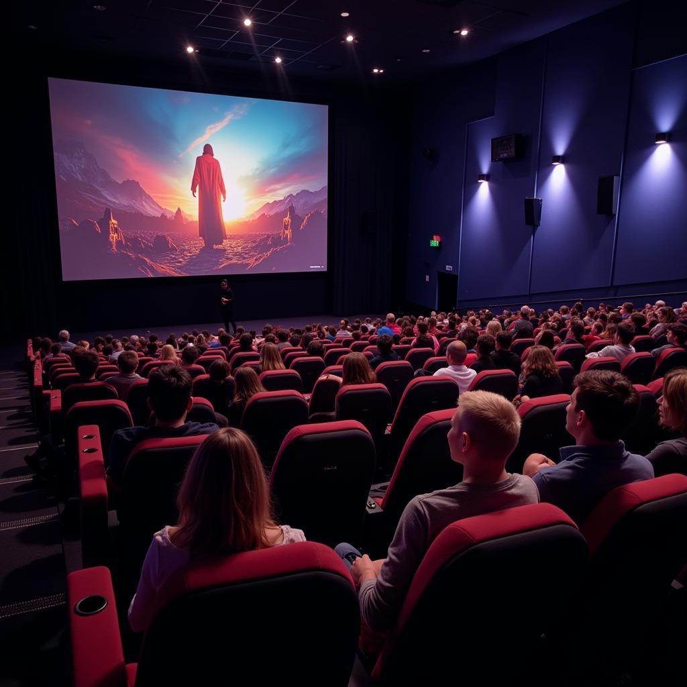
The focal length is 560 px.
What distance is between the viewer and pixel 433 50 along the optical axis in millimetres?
12727

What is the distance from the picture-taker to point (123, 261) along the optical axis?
44.8 ft

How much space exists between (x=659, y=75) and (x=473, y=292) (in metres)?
6.28

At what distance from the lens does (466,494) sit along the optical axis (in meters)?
1.57

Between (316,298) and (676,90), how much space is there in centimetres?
1000

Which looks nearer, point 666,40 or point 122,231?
point 666,40

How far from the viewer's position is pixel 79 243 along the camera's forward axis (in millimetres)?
13078

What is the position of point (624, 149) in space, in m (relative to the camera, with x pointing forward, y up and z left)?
(10.24, 3.53, -5.13)

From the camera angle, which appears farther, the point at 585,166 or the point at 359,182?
the point at 359,182

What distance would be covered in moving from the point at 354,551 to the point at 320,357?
356 cm

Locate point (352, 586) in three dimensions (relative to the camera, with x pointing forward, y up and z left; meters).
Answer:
(1.12, -0.48, -0.02)

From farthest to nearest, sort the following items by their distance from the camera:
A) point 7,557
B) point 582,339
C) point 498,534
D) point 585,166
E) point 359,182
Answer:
point 359,182, point 585,166, point 582,339, point 7,557, point 498,534

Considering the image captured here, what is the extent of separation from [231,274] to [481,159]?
703cm

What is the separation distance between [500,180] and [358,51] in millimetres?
4407

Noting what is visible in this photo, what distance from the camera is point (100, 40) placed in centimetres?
1163

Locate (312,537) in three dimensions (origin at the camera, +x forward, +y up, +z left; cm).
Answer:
(238, -82, 13)

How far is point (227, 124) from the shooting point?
14.1 m

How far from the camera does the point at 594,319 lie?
8.76 m

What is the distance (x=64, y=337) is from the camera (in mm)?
9320

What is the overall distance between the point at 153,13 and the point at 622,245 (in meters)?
9.58

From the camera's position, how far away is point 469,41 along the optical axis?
12.1m

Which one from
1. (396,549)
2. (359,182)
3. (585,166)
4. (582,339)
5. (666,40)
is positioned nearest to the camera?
(396,549)

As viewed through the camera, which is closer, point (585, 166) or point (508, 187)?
point (585, 166)
